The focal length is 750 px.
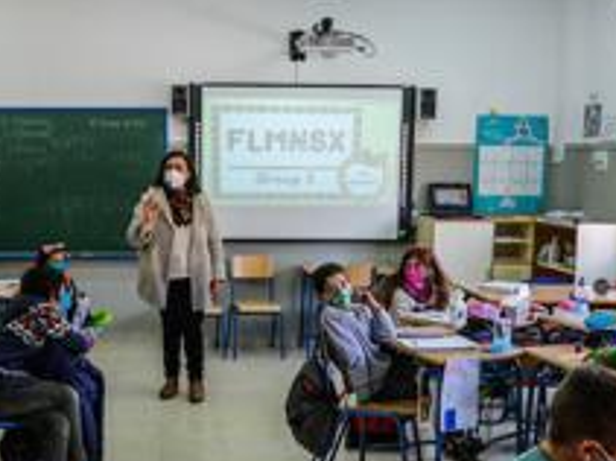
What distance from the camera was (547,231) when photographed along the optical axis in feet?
24.4

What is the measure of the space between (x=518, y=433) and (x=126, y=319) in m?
3.84

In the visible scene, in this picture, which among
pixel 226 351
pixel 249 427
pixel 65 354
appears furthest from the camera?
pixel 226 351

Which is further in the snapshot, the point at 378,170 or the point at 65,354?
the point at 378,170

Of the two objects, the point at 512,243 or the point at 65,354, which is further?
the point at 512,243

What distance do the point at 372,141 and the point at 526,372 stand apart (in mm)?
3427

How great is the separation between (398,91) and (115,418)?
421 centimetres

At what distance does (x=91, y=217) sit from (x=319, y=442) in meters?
3.99

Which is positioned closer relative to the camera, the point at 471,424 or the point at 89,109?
the point at 471,424

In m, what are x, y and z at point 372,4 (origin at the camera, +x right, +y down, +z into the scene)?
(0.55, -2.18, 7.30)

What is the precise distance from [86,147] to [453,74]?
11.9 feet

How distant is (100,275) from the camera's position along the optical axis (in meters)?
7.00

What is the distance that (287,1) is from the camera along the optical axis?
7.11m

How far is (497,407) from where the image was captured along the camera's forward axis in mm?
5493

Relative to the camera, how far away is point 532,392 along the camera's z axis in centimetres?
452

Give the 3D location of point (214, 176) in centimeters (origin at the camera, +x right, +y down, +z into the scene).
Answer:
(-95, -52, 709)

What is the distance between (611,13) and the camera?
23.0 feet

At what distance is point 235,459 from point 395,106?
165 inches

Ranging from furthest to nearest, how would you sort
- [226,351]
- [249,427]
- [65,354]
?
[226,351] > [249,427] > [65,354]

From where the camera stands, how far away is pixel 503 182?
7.74 m

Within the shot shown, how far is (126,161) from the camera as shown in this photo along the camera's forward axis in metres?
6.90

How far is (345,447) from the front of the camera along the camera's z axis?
4502 mm

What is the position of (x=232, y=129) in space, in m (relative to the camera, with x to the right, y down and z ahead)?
(-0.78, -0.97, 7.08)
